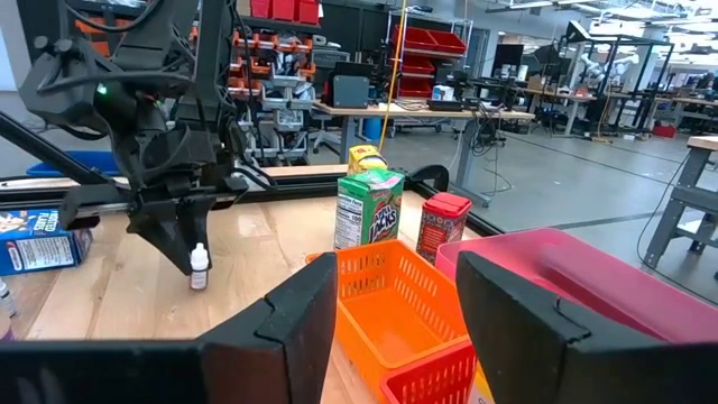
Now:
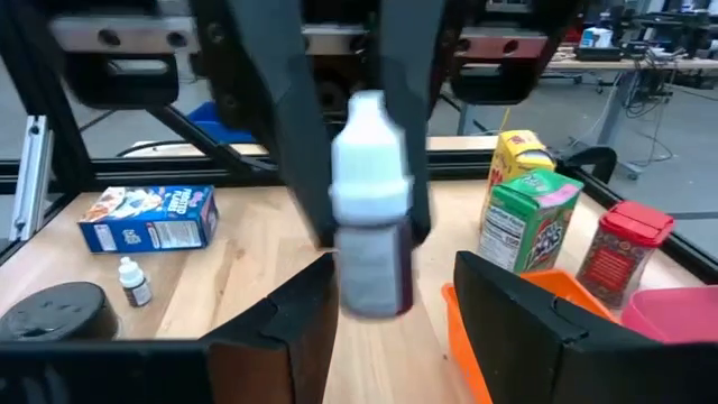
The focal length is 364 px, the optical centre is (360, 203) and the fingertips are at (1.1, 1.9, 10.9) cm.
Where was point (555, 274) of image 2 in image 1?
[391, 242]
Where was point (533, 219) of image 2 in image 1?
[368, 199]
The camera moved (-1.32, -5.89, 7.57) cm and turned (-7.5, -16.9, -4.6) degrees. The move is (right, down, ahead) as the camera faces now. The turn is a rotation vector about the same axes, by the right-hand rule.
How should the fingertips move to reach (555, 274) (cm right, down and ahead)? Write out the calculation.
Match in image 1: (391, 242)
Lens distortion: small
With the camera's turn undone = (391, 242) rotated by (7.5, 16.9, 4.6) degrees = (503, 202)
Shift in y = 202 - 274 = -72 px
Pixels from centre = 202 - 203 = -1 px
Depth = (focal length * move down - pixels from centre * move ahead) / shift = (364 * (-5.89) - (-1) * 7.57) / (-72) = (-2143.96 - (-7.57)) / (-72) = -2136.39 / (-72) = 29.7 cm
Right of the camera: about 16.2 cm
Down from the camera: about 5.8 cm
Offset = (right, down, depth) - fingertips = (16.2, 5.8, 29.7) - (1.1, 1.9, 10.9) = (15.1, 3.9, 18.8) cm
Between the fingers? no
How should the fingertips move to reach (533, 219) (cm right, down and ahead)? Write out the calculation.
Match in image 1: (368, 199)
Lens distortion: small
With the camera's turn undone = (368, 199) rotated by (7.5, 16.9, 4.6) degrees = (482, 154)
Shift in y = 154 - 219 = -65 px
Pixels from centre = 154 - 203 = -49 px
Depth = (focal length * move down - pixels from centre * move ahead) / shift = (364 * (-5.89) - (-49) * 7.57) / (-65) = (-2143.96 - (-370.93)) / (-65) = -1773.03 / (-65) = 27.3 cm
Right of the camera = (x - centre x) * depth / focal length = (533 - 360) * 27.3 / 364 = 13.0 cm
Down from the camera = (y - centre y) * depth / focal length = (219 - 203) * 27.3 / 364 = 1.2 cm
Offset = (right, down, depth) - fingertips = (13.0, 1.2, 27.3) - (1.1, 1.9, 10.9) = (11.9, -0.7, 16.4) cm
Between the fingers? no
